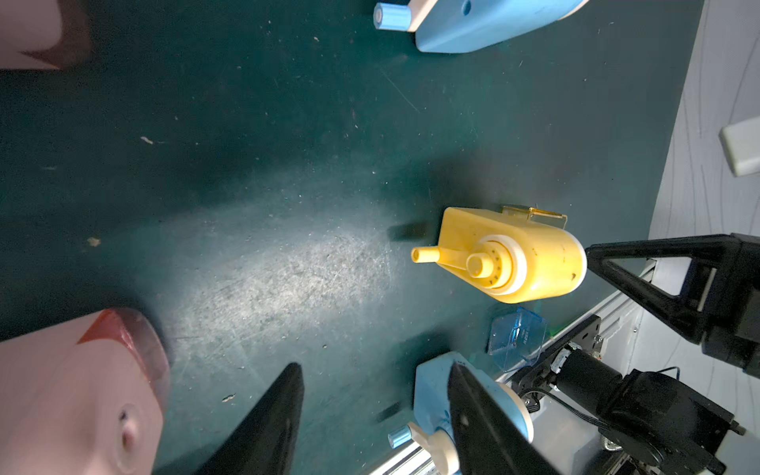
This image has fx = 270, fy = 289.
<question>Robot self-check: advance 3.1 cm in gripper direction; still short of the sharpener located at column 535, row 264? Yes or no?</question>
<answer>Yes</answer>
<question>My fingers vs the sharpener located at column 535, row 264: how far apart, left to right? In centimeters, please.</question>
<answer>Right 9.8 cm</answer>
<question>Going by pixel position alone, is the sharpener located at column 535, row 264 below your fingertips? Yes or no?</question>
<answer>No</answer>
